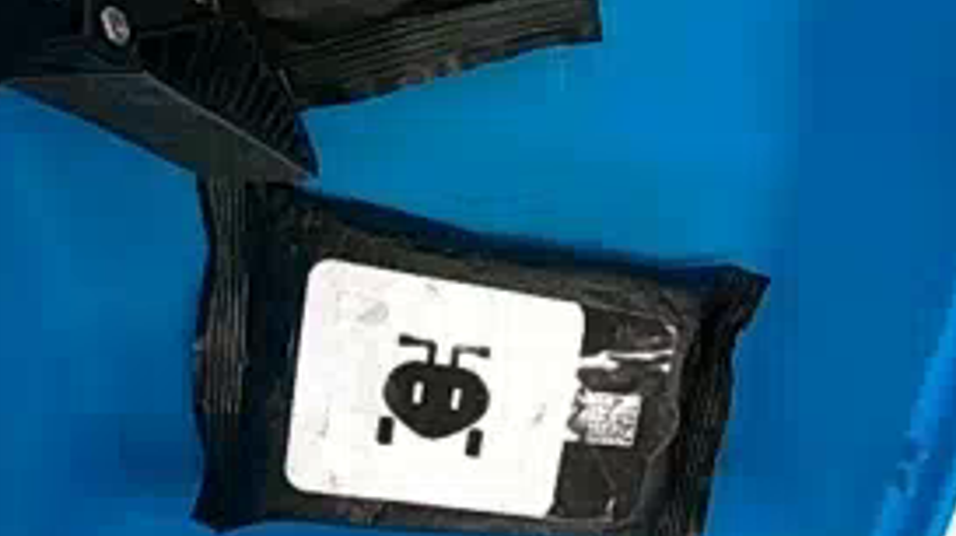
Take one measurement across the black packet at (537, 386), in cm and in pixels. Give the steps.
Real size ≈ 13.9 cm
Endpoints: (196, 353), (729, 405)
Size in the image = √((729 - 196)² + (405 - 353)²) = 536 px
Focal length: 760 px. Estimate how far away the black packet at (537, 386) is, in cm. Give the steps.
Depth = focal length · real size / size in the image = 760 · 13.9 / 536 = 19.7 cm
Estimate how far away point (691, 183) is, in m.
0.209
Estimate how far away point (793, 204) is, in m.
0.212
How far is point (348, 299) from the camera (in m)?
0.175
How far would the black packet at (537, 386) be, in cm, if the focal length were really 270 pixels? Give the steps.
Depth = focal length · real size / size in the image = 270 · 13.9 / 536 = 7.0 cm
